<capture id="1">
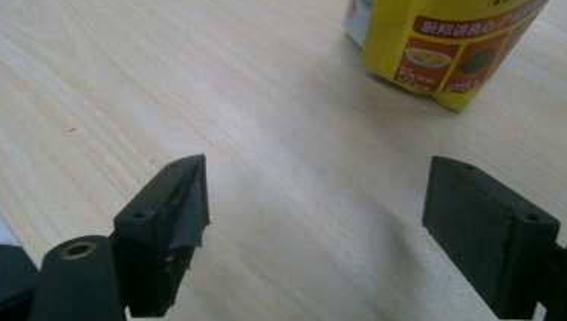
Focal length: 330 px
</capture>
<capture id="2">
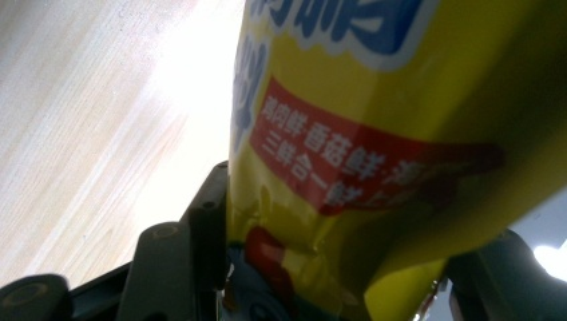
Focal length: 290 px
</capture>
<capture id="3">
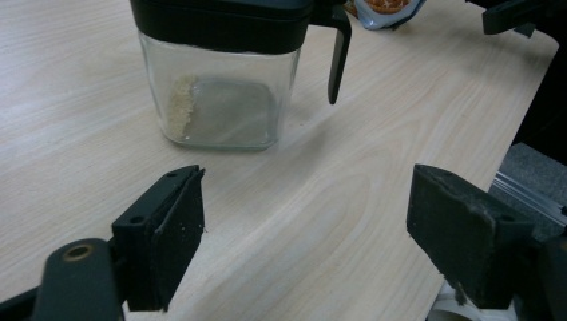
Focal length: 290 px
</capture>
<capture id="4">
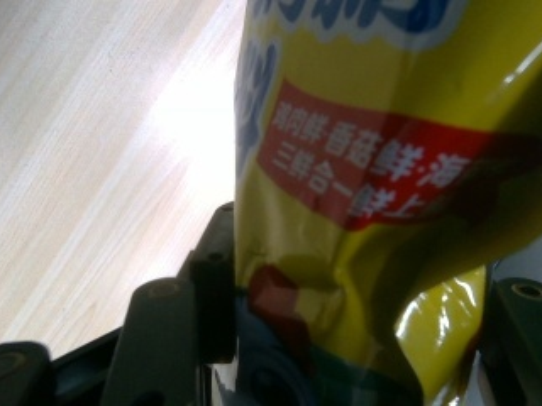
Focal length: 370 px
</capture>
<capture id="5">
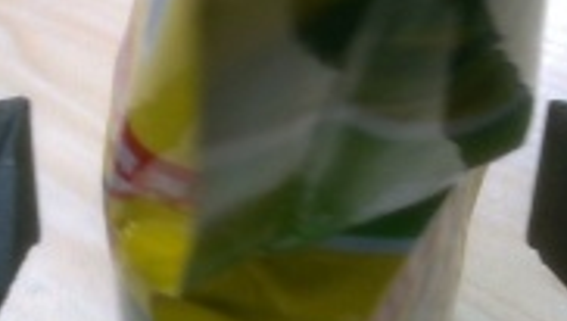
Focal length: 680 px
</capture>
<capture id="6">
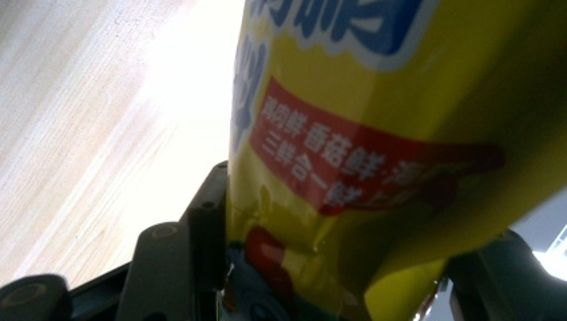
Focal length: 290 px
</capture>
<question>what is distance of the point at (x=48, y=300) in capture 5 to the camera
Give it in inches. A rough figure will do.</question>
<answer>about 7 inches</answer>
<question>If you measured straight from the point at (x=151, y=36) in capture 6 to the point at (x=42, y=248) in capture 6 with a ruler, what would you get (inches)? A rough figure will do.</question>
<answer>about 7 inches</answer>
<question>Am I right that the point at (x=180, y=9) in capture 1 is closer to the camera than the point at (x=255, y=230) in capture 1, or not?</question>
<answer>no</answer>
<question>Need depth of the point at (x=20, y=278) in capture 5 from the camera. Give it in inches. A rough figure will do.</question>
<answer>about 7 inches</answer>
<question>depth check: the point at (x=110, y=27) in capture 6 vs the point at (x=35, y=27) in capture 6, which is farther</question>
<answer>the point at (x=110, y=27) in capture 6</answer>
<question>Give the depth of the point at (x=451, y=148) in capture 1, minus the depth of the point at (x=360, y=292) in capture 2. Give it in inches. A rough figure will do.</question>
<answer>3 inches</answer>
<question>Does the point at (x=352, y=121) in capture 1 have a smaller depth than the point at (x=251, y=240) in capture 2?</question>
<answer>no</answer>
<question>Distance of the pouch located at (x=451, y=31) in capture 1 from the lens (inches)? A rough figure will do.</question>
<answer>about 4 inches</answer>
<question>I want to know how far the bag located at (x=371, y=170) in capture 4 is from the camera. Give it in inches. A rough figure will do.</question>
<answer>about 2 inches</answer>
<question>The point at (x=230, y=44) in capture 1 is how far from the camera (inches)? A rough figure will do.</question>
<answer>about 6 inches</answer>
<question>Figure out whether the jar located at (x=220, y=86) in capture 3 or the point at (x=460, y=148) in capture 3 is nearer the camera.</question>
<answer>the jar located at (x=220, y=86) in capture 3</answer>
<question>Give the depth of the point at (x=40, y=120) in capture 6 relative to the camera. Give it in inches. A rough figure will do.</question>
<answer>about 6 inches</answer>
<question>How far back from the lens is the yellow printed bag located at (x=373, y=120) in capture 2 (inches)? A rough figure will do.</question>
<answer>about 2 inches</answer>
